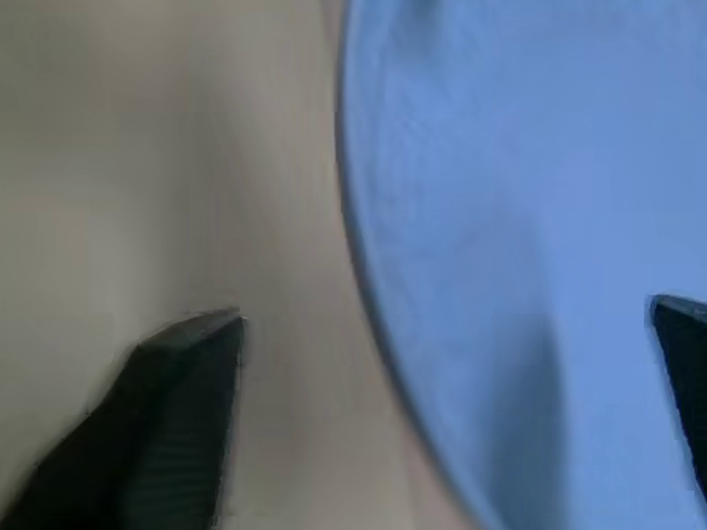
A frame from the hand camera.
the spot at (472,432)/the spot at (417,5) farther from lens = The spot at (417,5)
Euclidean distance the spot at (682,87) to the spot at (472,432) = 12.2 cm
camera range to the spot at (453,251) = 11.3 cm
